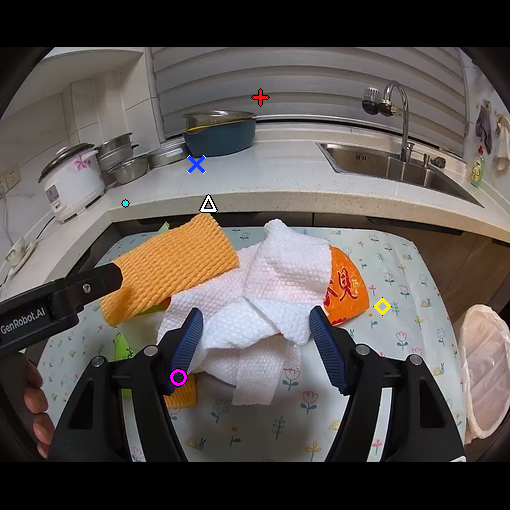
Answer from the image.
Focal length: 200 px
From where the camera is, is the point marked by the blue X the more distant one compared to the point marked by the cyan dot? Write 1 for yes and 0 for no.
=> 1
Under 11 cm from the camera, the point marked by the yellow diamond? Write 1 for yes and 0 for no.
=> 0
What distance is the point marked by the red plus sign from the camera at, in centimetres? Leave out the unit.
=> 64.0
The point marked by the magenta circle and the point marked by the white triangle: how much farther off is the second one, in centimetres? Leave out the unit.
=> 28.4
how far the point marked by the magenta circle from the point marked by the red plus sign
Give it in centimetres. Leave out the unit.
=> 94.8
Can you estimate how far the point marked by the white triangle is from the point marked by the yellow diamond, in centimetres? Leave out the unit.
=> 33.4
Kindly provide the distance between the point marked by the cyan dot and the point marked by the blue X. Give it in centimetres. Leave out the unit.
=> 25.8
